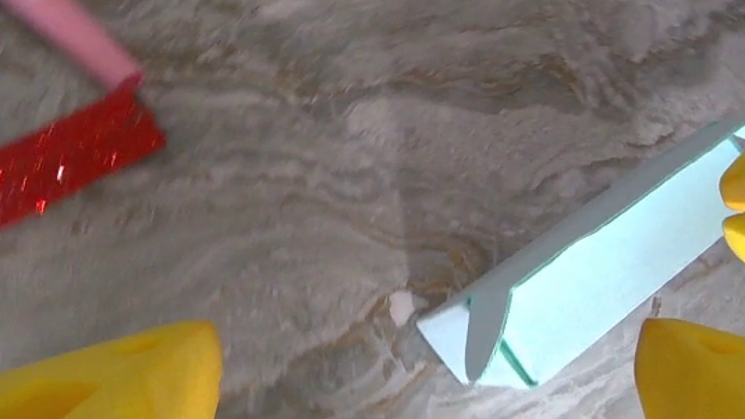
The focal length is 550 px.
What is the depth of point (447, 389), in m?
0.29
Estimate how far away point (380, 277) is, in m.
0.31
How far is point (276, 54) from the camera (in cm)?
36.5
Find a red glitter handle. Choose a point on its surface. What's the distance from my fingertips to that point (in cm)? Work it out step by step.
Where the fingertips would meet: at (426, 352), depth ≈ 9.3 cm
Red glitter handle: at (17, 180), depth ≈ 27.3 cm
Forward = object depth − fingertip depth = 27.3 − 9.3 = 18.0 cm
Right of the fingertips ≈ -20.4 cm
Down from the fingertips ≈ -1.8 cm
Straight-line distance = √(forward² + right² + down²) = √(18.0² + (-20.4)² + (-1.8)²) = 27.3 cm
